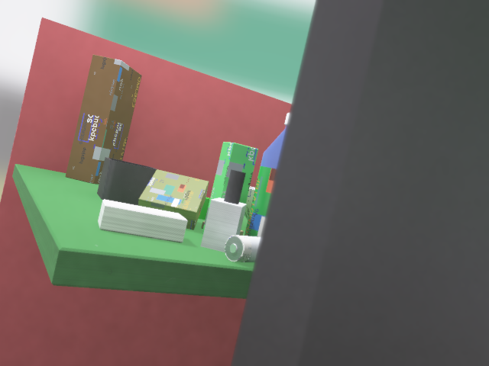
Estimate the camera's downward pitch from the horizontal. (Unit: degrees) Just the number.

1

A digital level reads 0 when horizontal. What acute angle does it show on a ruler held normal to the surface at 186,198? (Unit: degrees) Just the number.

59

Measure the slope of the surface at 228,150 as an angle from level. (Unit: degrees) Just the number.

89

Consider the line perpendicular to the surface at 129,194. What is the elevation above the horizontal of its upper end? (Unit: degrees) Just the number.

0

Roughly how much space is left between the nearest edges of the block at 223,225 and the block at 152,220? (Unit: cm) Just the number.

2.0

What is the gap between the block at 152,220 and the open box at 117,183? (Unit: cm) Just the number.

20.9

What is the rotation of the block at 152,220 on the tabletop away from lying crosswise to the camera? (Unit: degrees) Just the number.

21

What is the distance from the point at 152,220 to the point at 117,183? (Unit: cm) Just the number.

25.3

